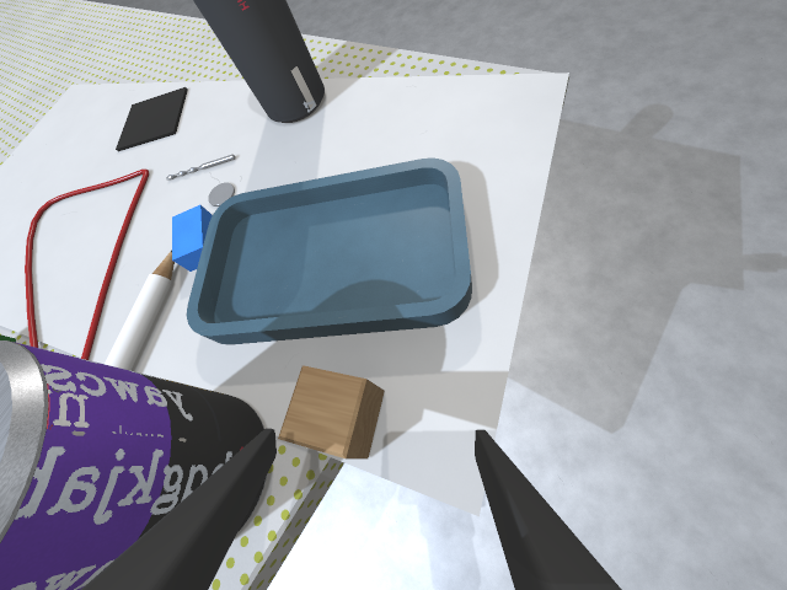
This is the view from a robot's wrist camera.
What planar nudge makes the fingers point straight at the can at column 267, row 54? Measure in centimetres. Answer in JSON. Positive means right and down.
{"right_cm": -8.1, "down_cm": -19.2}

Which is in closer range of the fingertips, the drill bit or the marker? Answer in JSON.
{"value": "marker"}

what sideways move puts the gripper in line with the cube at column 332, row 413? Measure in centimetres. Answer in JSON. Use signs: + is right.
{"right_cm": -1.9}

